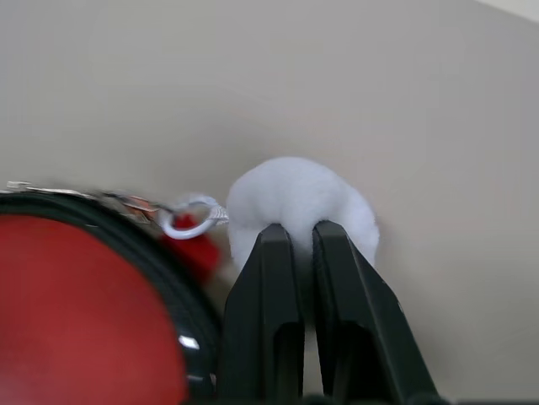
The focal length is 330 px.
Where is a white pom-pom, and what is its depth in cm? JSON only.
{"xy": [295, 190], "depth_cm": 9.2}
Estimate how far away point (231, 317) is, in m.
0.063
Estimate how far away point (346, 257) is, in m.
0.072
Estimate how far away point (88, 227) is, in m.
0.138
